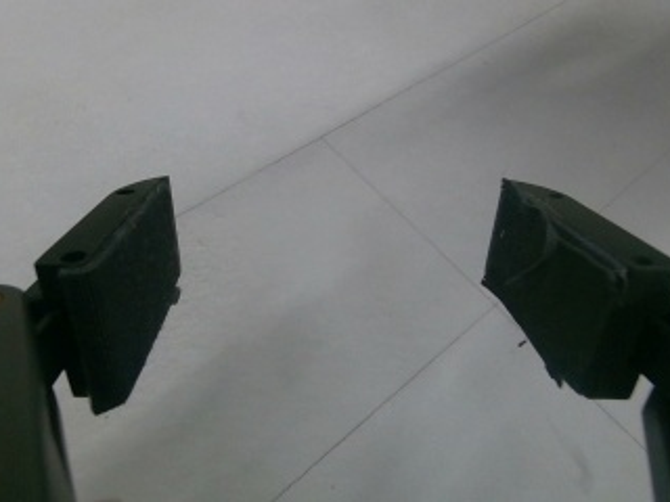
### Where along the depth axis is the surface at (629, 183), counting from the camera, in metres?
0.189 metres

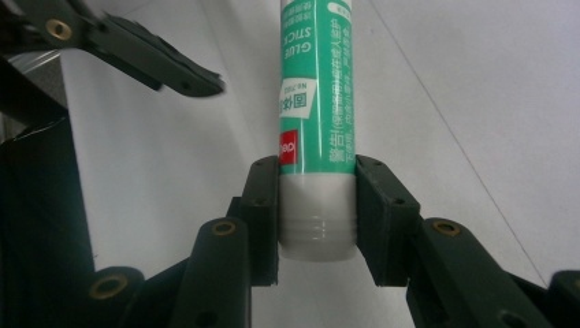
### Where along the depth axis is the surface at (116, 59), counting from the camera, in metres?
0.099 metres

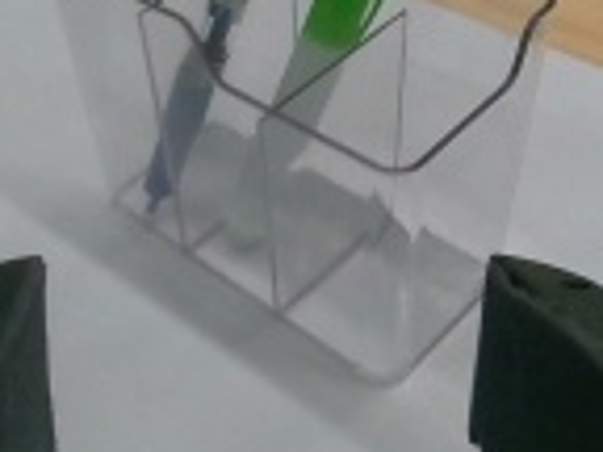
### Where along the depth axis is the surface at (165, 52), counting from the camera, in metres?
0.237 metres

